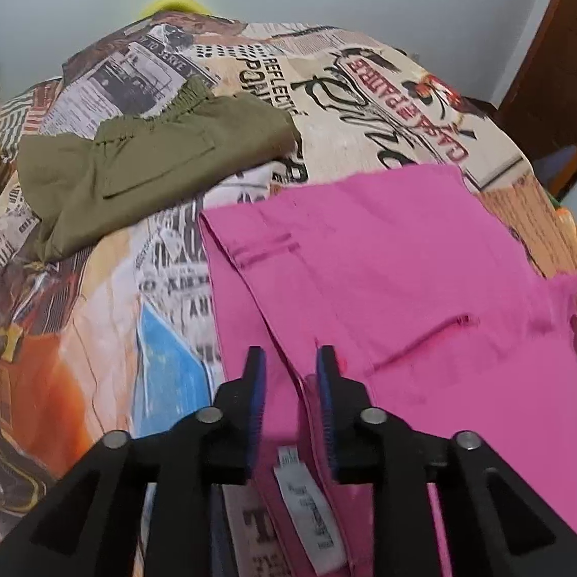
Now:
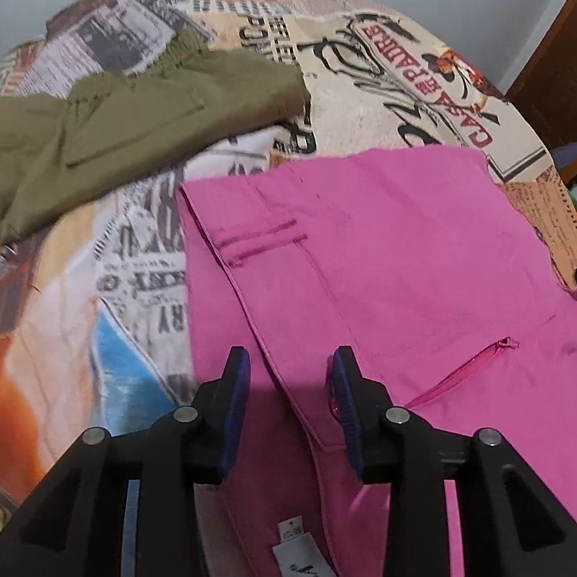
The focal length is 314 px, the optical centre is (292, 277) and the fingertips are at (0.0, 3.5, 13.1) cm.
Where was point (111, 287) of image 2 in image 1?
[150, 288]
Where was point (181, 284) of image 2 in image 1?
[205, 283]
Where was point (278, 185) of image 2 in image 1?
[277, 209]
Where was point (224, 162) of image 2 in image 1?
[234, 192]
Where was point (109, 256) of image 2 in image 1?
[147, 266]
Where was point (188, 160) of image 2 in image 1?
[205, 192]
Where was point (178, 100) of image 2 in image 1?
[192, 142]
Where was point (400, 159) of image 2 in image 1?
[379, 181]
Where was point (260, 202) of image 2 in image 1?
[263, 222]
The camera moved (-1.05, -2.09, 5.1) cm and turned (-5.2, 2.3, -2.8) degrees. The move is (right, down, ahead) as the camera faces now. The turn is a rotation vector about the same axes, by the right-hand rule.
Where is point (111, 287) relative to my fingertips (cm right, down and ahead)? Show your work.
Match in image 1: (150, 288)
Lens distortion: noticeable, but triangulation still works here
With the camera's turn undone = (150, 288) rotated by (5.2, -2.3, 2.8) degrees = (135, 252)
Parallax in y = 252 − 287 = -35 px
Pixels from centre = 252 − 277 = -25 px
Depth = (focal length × move down − pixels from centre × move ahead) ÷ parallax = (314 × (-2.09) − (-25) × 5.1) ÷ (-35) = (-656.26 − (-127.5)) ÷ (-35) = -528.76 ÷ (-35) = 15.1 cm
Right of the camera ≈ -9.9 cm
Down from the camera ≈ 0.5 cm
Offset = (right, down, depth) − fingertips = (-9.9, 0.5, 15.1) − (0.0, 3.5, 13.1) = (-9.9, -3.0, 2.0) cm
Between the fingers? no
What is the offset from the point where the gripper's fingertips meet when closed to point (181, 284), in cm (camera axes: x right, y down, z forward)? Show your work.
Match in image 1: (205, 283)
Lens distortion: small
With the camera's turn undone = (205, 283) rotated by (5.2, -2.3, 2.8) degrees = (191, 250)
Parallax in y = 250 − 284 = -34 px
Pixels from centre = 250 − 277 = -27 px
Depth = (focal length × move down − pixels from centre × move ahead) ÷ parallax = (314 × (-2.09) − (-27) × 5.1) ÷ (-34) = (-656.26 − (-137.7)) ÷ (-34) = -518.56 ÷ (-34) = 15.3 cm
Right of the camera ≈ -5.6 cm
Down from the camera ≈ 0.3 cm
Offset = (right, down, depth) − fingertips = (-5.6, 0.3, 15.3) − (0.0, 3.5, 13.1) = (-5.6, -3.2, 2.2) cm
Between the fingers? no
